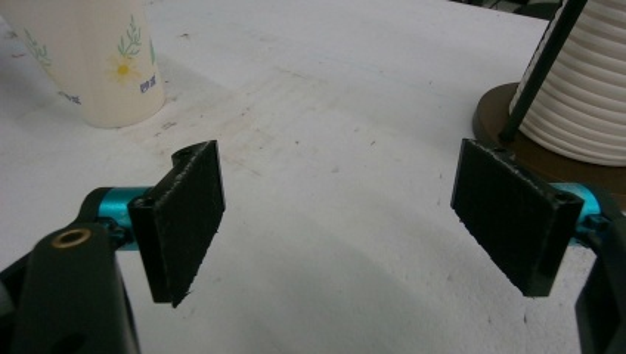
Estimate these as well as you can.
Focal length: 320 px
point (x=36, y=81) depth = 9.5 inches.
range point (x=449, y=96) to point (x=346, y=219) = 5.3 inches.
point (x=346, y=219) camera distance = 5.9 inches.
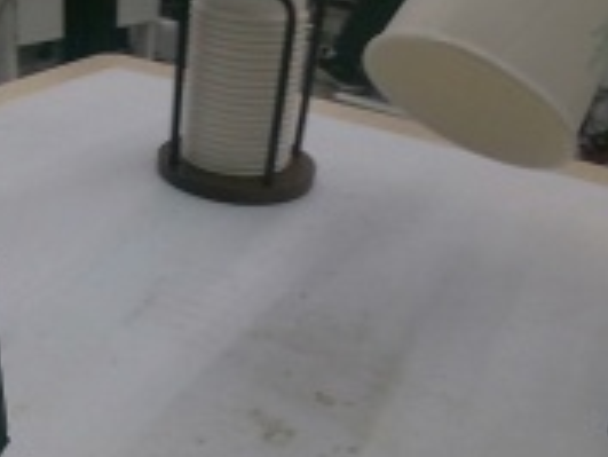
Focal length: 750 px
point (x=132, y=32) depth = 95.4 inches.
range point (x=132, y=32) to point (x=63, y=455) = 91.7 inches.
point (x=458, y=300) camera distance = 16.0 inches.
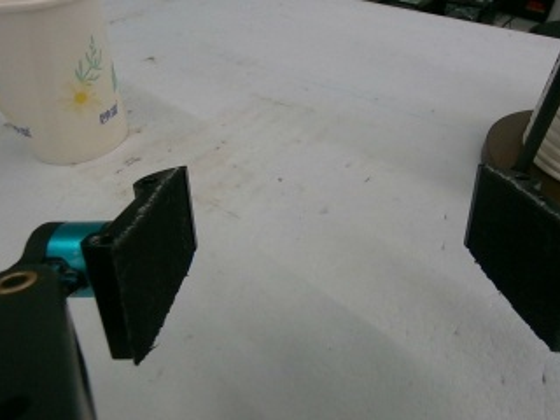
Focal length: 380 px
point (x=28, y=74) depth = 6.9 inches.
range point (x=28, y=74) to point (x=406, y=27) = 12.5 inches.
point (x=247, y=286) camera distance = 5.8 inches.
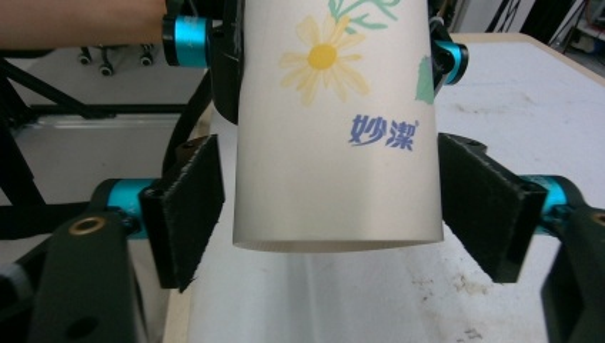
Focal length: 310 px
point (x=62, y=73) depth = 66.8 inches.
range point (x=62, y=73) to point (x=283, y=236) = 85.1 inches.
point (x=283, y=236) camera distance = 3.0 inches.
